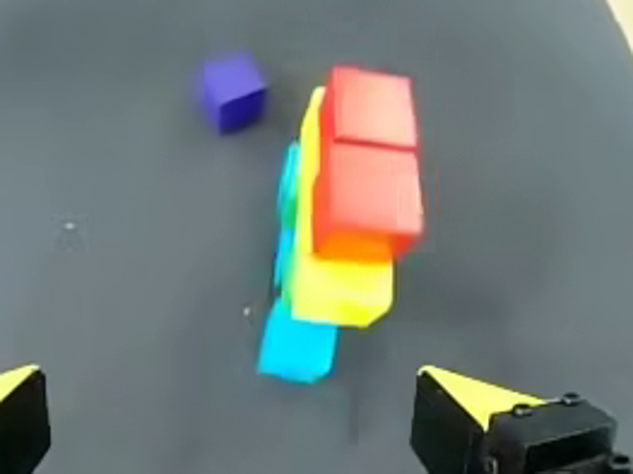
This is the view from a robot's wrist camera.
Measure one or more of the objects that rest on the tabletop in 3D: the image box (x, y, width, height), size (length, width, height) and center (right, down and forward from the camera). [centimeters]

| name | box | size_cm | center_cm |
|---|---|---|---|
| purple cube | [200, 53, 67, 82] | [3.6, 3.3, 2.8] | [-4.9, -8.1, 28.4] |

